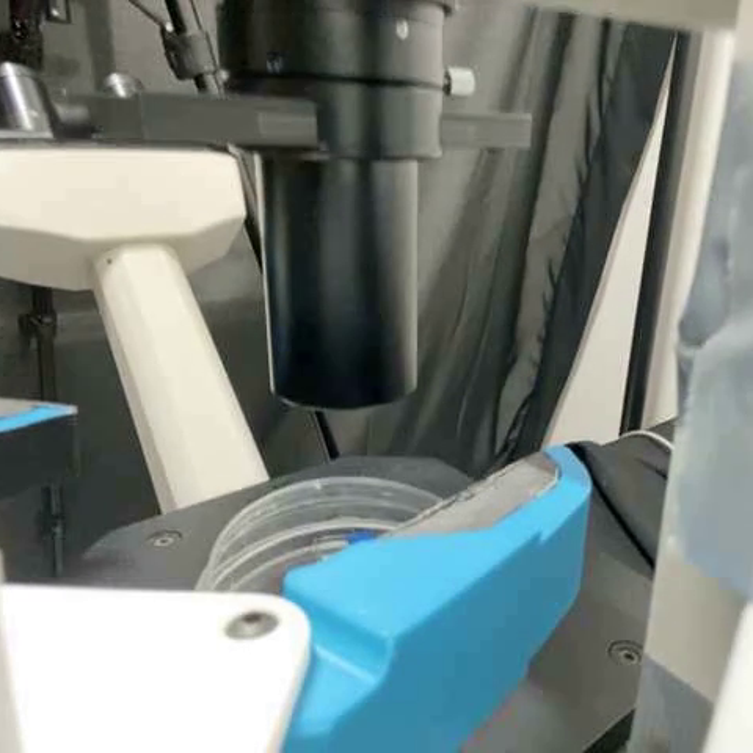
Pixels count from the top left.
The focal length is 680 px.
true width of the black cylinder at (339, 215): 44 mm
the black cylinder at (339, 215) estimated length: 70 mm
depth to the black cylinder at (339, 215): 187 mm
